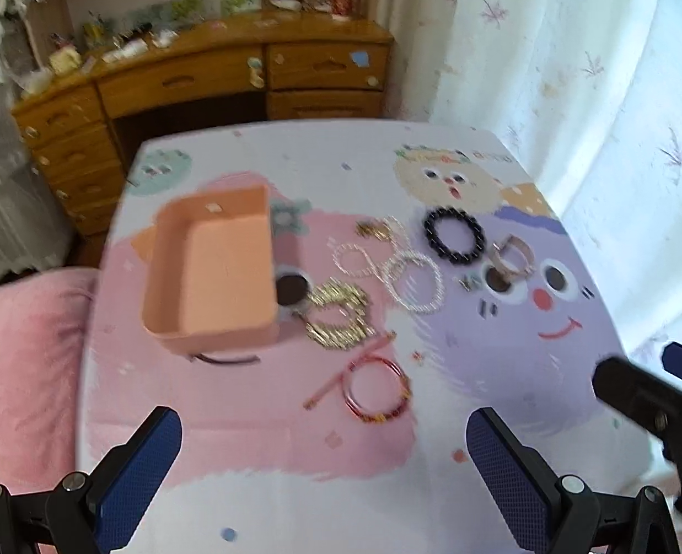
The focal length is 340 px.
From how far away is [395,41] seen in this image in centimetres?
78.7

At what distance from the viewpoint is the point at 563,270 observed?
1.335ft

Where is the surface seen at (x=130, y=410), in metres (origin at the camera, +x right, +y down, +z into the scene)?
(-0.199, 0.122, 0.257)

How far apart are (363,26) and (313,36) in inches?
8.03

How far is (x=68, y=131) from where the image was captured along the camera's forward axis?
0.730 meters

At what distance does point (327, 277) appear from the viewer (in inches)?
14.17

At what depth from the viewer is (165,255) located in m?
0.338

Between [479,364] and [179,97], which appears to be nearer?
[479,364]

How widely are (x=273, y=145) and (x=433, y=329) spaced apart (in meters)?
0.364

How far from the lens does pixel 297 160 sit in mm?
476

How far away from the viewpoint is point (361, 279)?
362mm

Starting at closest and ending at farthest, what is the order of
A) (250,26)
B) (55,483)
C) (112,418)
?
(112,418), (55,483), (250,26)

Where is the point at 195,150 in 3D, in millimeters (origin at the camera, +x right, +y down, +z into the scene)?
(-228, -210, 485)

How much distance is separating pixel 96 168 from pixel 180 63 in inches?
18.55

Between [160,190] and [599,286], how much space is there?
0.651 meters

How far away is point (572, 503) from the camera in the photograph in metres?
0.052

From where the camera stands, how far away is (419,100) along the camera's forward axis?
74.0 cm

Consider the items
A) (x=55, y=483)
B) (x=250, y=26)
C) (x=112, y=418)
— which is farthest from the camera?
(x=250, y=26)

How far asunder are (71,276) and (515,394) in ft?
2.433

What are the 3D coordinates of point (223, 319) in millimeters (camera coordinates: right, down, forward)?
(-116, 41, 320)

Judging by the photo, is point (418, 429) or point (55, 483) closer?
point (418, 429)

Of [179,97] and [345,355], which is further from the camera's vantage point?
[179,97]

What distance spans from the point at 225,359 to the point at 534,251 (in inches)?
16.32
